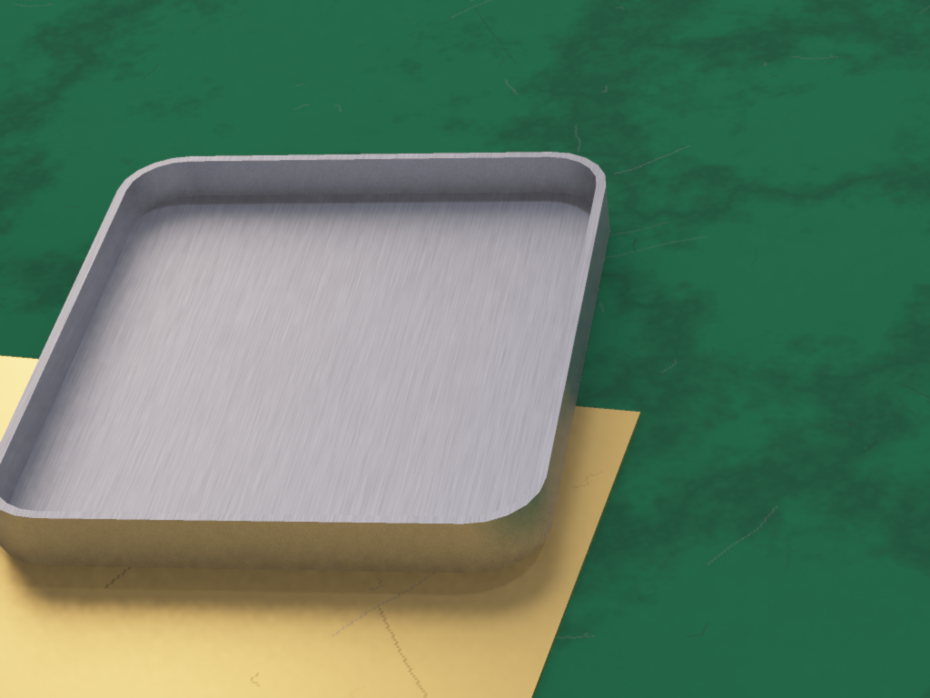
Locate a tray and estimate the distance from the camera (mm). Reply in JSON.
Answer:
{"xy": [313, 366], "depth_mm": 648}

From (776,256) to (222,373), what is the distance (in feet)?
0.458

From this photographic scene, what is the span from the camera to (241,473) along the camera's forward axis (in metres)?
0.618

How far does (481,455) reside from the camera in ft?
2.012

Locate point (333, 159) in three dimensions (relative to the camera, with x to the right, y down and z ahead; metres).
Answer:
(-0.034, -0.049, 0.704)

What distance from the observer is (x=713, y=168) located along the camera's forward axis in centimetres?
70.8

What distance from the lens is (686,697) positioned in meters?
0.548

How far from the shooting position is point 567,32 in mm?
775

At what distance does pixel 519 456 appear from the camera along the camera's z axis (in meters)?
0.611

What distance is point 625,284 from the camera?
0.669 metres

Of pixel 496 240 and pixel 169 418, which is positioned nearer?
pixel 169 418

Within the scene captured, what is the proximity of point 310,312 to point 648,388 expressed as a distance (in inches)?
3.52

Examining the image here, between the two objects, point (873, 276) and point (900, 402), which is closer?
point (900, 402)

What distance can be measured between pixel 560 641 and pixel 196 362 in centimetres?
13.6

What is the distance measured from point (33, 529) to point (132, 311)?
0.093 metres

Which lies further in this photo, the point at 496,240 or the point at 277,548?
the point at 496,240

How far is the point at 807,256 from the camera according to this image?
67.0 cm

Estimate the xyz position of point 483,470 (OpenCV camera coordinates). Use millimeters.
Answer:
(4, 27, 609)
